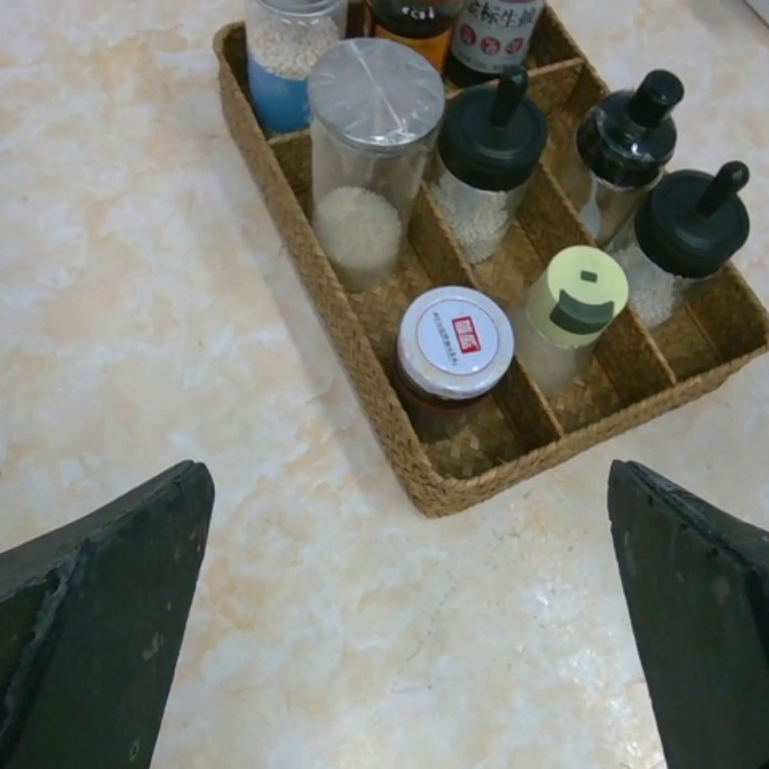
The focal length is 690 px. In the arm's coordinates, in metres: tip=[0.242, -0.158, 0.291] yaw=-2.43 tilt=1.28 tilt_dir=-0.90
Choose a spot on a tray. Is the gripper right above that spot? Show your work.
Tray: at (657, 369)
Going straight down, the gripper lands at: (339, 606)
Error right in the picture ≈ 0.188 m
Error up in the picture ≈ 0.138 m
Picture right, in the arm's axes = (cos(yaw), sin(yaw)) = (cos(-2.43), sin(-2.43)) = (-0.757, -0.653)
Picture up, in the arm's axes = (-sin(yaw), cos(yaw)) = (0.653, -0.757)
Move = error right × picture right + error up × picture up = 0.188 × (-0.757, -0.653) + 0.138 × (0.653, -0.757) = (-0.052, -0.227) m
Target = tip + move = (0.242, -0.158) + (-0.052, -0.227) = (0.190, -0.385) m
Length of the move = √((-0.052)² + (-0.227)²) = 0.233 m
Lined up (within 0.02 m)? 0.233 ≥ 0.02, so no
